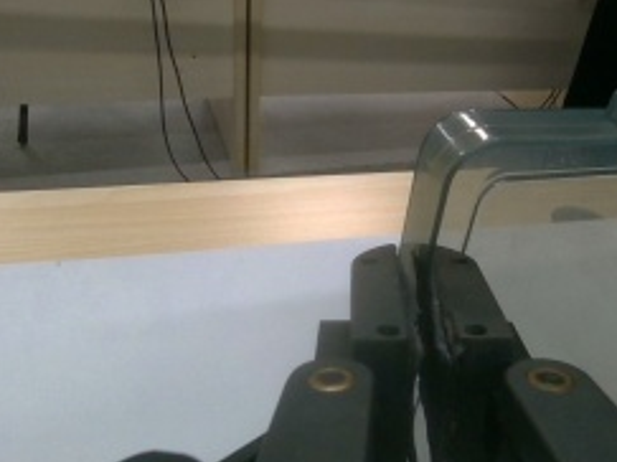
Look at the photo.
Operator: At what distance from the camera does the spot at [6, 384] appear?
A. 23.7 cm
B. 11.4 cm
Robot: A. 23.7 cm
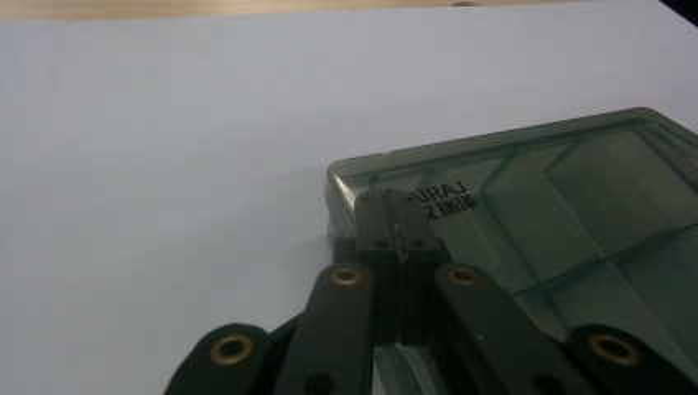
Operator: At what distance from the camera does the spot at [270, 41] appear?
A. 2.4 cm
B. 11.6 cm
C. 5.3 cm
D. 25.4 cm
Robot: D. 25.4 cm
